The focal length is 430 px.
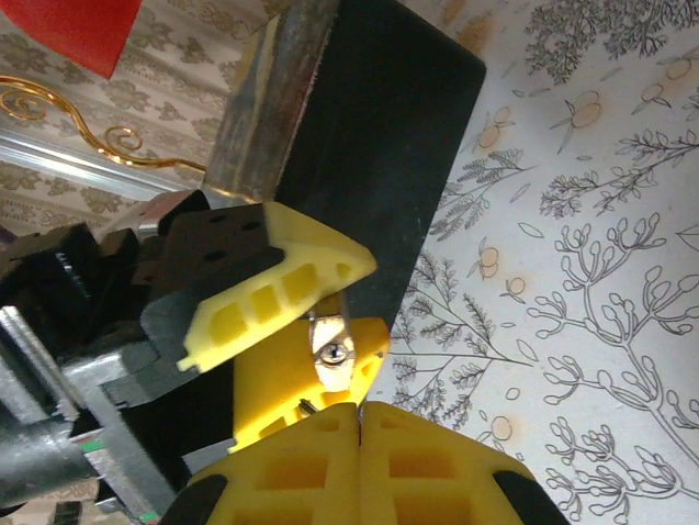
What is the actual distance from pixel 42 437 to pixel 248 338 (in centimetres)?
5.9

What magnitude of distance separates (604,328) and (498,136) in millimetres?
101

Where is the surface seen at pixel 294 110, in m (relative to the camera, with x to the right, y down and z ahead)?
(-0.024, -0.065, 0.184)

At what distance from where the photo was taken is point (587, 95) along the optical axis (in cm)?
16.3

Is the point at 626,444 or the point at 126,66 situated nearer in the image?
the point at 626,444

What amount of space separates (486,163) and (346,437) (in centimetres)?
16.2

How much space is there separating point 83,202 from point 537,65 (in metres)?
0.847

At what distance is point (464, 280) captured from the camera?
19.4 centimetres

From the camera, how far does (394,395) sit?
216mm

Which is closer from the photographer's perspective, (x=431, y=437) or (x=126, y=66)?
(x=431, y=437)

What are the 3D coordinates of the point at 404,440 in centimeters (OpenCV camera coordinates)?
(0.9, 3.0, 7.2)

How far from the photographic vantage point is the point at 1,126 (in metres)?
0.734

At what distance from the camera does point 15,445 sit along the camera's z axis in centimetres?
11.2

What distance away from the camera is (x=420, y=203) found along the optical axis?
8.50 inches

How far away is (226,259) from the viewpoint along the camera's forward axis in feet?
0.372

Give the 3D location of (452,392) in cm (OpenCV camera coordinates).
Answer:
(4.5, 5.6, 18.5)

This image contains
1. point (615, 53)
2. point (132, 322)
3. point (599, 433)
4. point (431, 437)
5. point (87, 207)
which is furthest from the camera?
point (87, 207)

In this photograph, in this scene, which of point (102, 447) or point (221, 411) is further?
point (221, 411)

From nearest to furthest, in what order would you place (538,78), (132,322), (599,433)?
(132,322)
(599,433)
(538,78)

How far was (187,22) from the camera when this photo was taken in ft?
1.781

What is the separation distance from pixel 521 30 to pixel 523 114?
47 mm

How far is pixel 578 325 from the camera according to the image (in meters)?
0.145

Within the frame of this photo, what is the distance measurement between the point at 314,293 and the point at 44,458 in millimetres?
84
